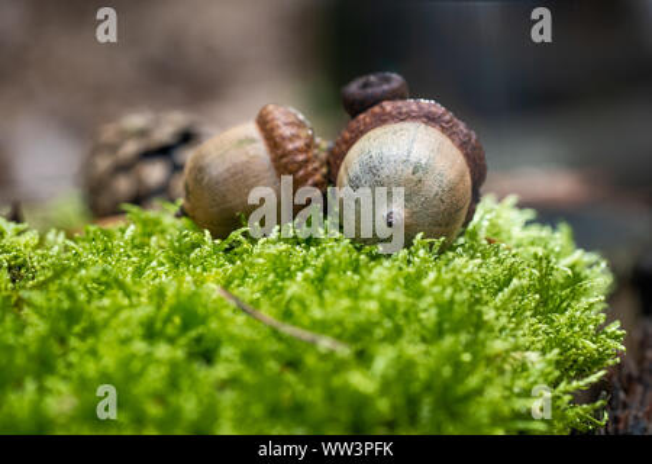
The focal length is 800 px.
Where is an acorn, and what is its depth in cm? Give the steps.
Position in the image: (409, 157)
Edge pixels: (344, 89), (470, 221)
Size in pixels = √((470 - 344)² + (221 - 89)²) = 182 px
Physical size ≈ 2.1 cm
Distance from the camera = focal length × physical size / size in pixels = 800 × 2.1 / 182 = 9.2 cm
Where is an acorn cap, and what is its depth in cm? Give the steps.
Position in the image: (422, 116)
Edge pixels: (349, 122), (483, 150)
Size in pixels = √((483 - 349)² + (150 - 122)²) = 137 px
Physical size ≈ 1.7 cm
Distance from the camera = focal length × physical size / size in pixels = 800 × 1.7 / 137 = 9.9 cm
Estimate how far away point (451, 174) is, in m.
0.09
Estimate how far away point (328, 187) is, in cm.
10.1
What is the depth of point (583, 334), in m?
0.09
